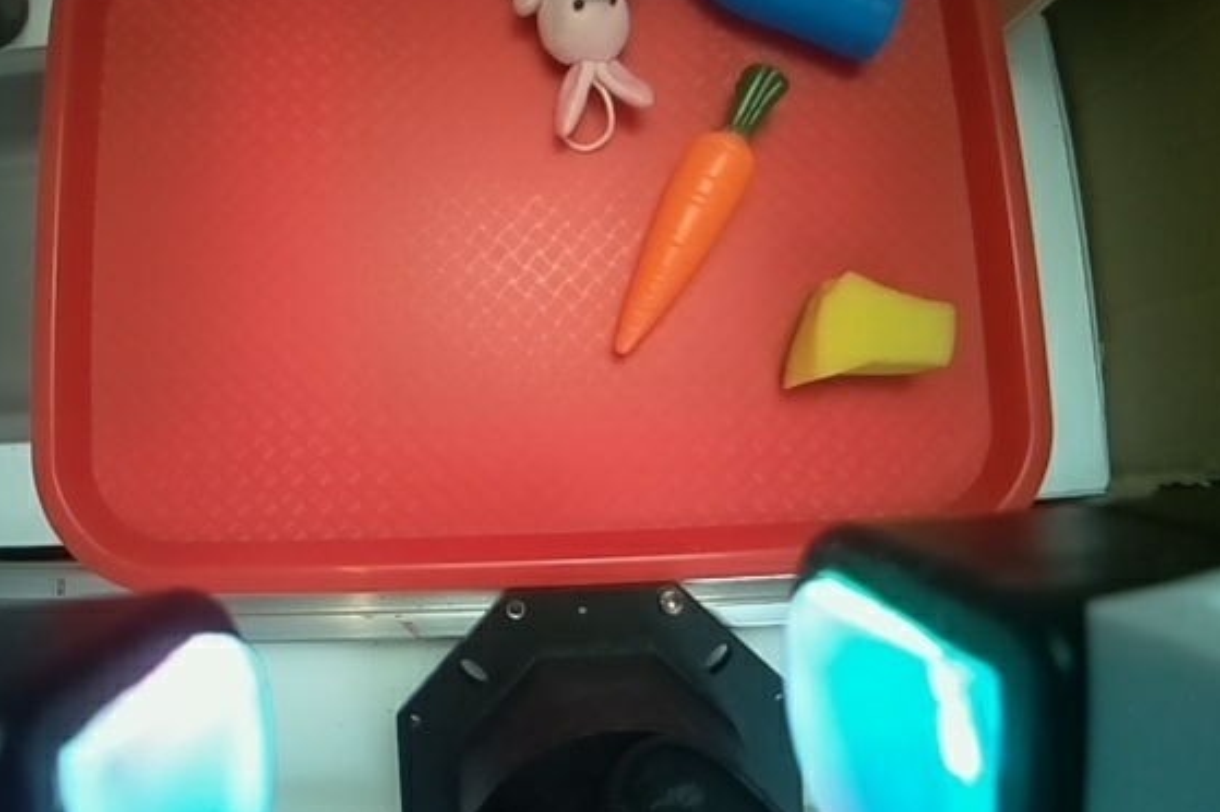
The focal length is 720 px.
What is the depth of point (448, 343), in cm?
28.4
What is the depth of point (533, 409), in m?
0.283
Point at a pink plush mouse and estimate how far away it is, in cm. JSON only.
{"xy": [579, 1], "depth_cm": 26.3}
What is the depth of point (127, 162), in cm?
28.6
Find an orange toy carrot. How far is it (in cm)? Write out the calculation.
Position in the image: (690, 234)
Opposite edges: (614, 340), (780, 70)
Span in pixels = sqrt((780 - 614)**2 + (340 - 70)**2) = 317 px
Physical span ~ 11.8 cm
Depth = focal length * physical span / span in pixels = 720 * 11.8 / 317 = 26.8 cm
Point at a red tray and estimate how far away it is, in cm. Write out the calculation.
Position in the image: (308, 555)
Opposite edges: (38, 247), (1026, 205)
Span in pixels = sqrt((1026 - 38)**2 + (247 - 205)**2) = 989 px
Physical span ~ 39.4 cm
Depth = focal length * physical span / span in pixels = 720 * 39.4 / 989 = 28.7 cm
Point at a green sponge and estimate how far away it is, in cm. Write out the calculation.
Position in the image: (867, 330)
Opposite edges: (796, 333), (954, 314)
Span in pixels = sqrt((954 - 796)**2 + (333 - 314)**2) = 159 px
Physical span ~ 6.1 cm
Depth = focal length * physical span / span in pixels = 720 * 6.1 / 159 = 27.6 cm
